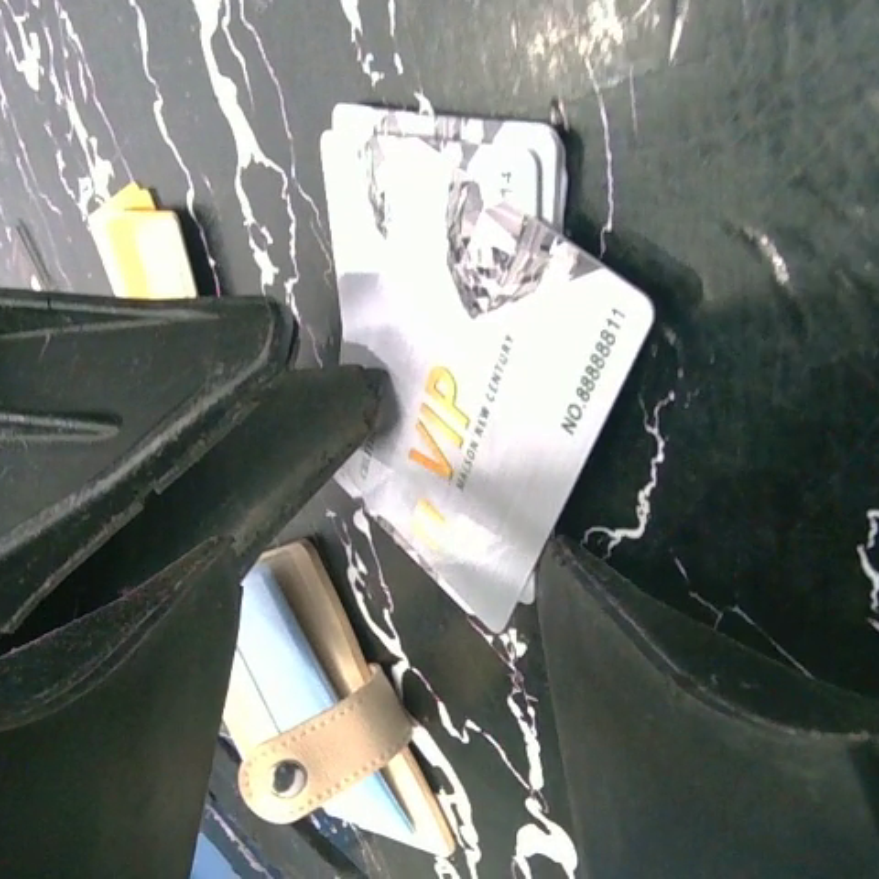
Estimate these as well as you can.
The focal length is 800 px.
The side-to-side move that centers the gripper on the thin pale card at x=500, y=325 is 0.8 inches to the right.
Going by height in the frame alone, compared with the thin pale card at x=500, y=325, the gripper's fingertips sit lower.
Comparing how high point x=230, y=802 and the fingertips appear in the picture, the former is lower.
